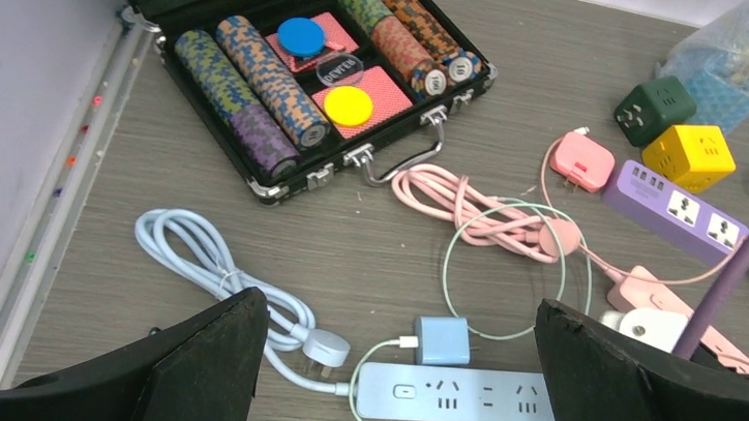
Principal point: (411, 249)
Determine the 3D coordinates of the light blue charger in the camera frame, defined as x forward, y left, z up, and express them in centimeters. Answer: (38.5, -2.6, -7.8)
Relative to the camera, what is the 3D location of the strip? Give three values in centimeters along the axes x forward, y left, z up. Answer: (37.1, -3.6, -11.8)
